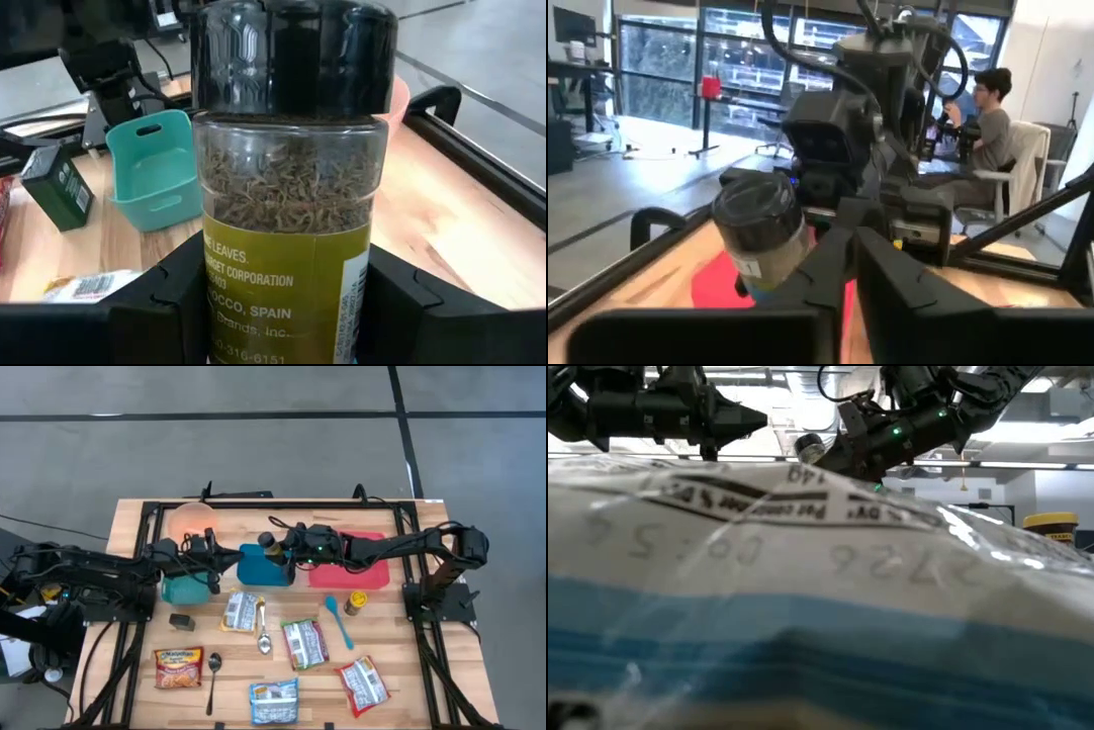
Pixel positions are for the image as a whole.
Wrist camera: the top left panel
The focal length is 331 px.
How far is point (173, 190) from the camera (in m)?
0.321
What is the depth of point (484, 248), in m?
0.287
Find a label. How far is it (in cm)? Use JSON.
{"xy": [225, 273], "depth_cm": 6.8}
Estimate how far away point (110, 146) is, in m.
0.406
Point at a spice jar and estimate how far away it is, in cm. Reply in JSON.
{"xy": [286, 172], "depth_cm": 5.9}
